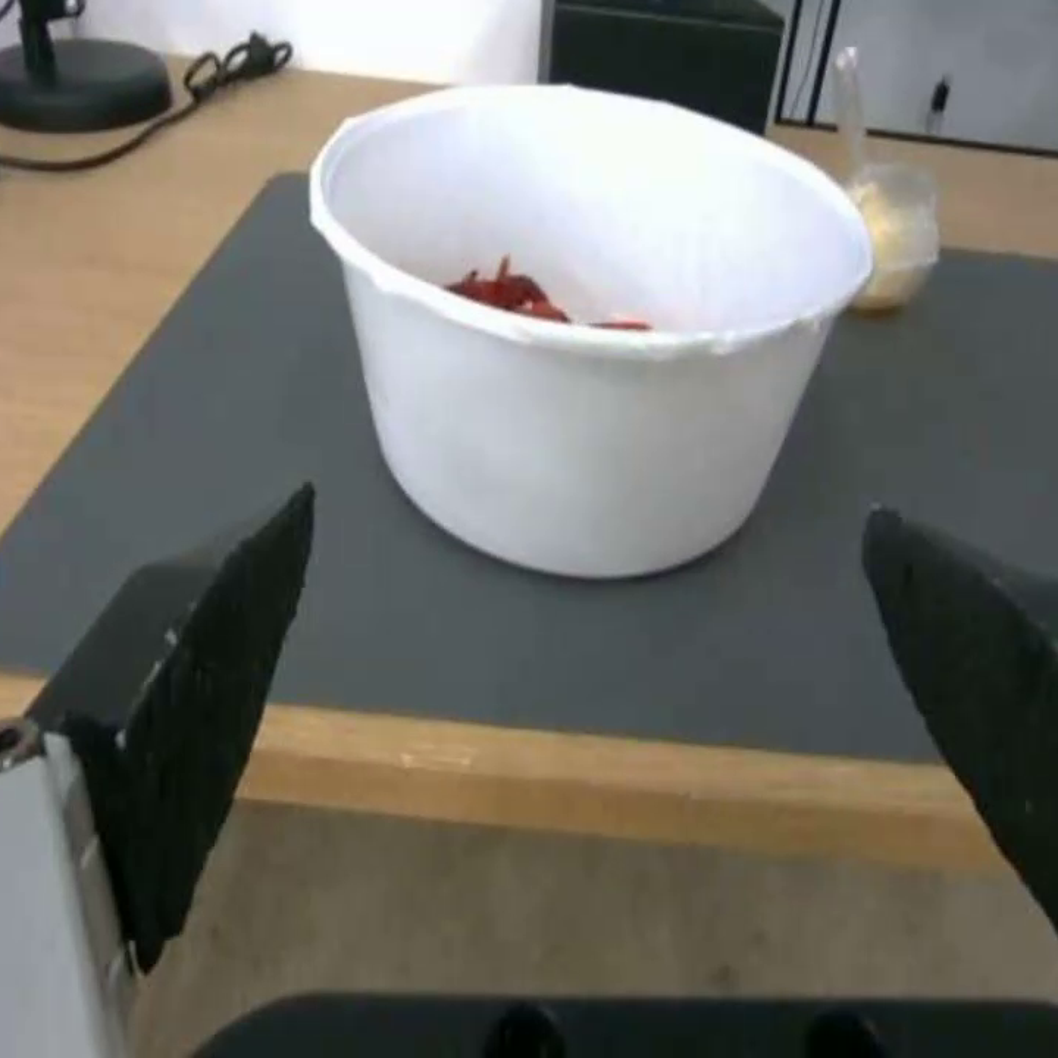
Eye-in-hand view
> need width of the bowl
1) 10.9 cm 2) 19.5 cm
2)
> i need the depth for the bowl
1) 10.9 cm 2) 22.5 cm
2)
